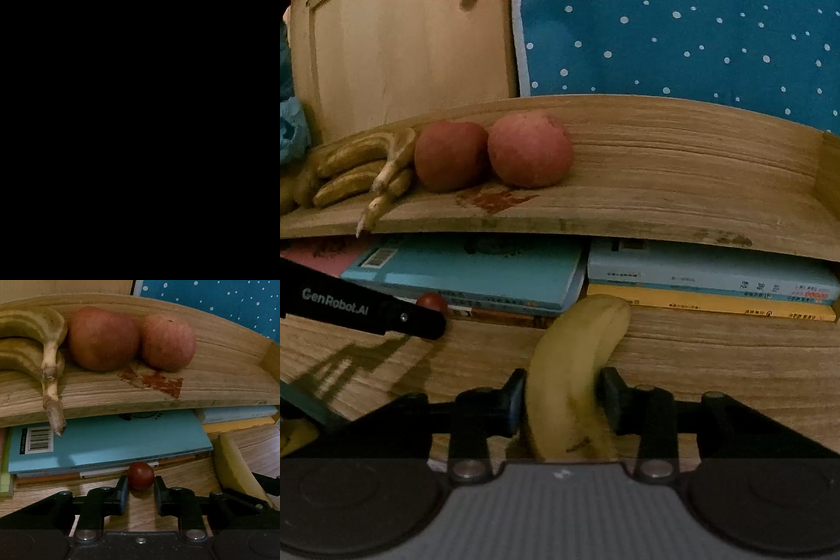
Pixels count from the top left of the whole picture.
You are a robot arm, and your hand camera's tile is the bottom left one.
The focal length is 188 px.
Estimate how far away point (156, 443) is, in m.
0.188
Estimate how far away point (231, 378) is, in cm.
22.7
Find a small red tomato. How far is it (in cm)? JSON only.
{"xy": [140, 475], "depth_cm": 15.3}
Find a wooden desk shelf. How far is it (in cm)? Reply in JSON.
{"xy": [214, 388], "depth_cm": 19.8}
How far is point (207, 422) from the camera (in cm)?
23.6
